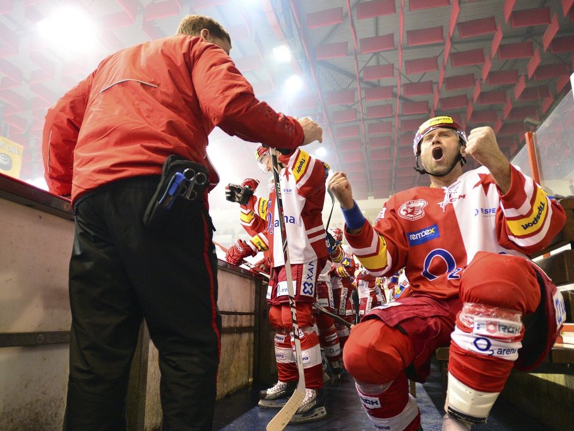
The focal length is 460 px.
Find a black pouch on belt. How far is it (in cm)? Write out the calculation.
Pixel: (176, 194)
Edge pixels: (156, 230), (195, 162)
Size in the image = √((195 − 156)² + (230 − 162)²) = 78 px
Real size ≈ 23.5 cm
Depth = focal length × real size / size in the image = 460 × 23.5 / 78 = 138.6 cm
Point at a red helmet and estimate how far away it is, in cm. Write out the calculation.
Pixel: (437, 125)
Edge pixels: (414, 136), (461, 126)
Size in the image = √((461 − 414)² + (136 − 126)²) = 48 px
Real size ≈ 24.1 cm
Depth = focal length × real size / size in the image = 460 × 24.1 / 48 = 231.0 cm
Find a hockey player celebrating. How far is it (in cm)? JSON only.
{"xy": [451, 289], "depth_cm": 180.1}
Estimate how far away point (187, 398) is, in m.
1.378
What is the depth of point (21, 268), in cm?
166.8
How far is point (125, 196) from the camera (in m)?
1.411
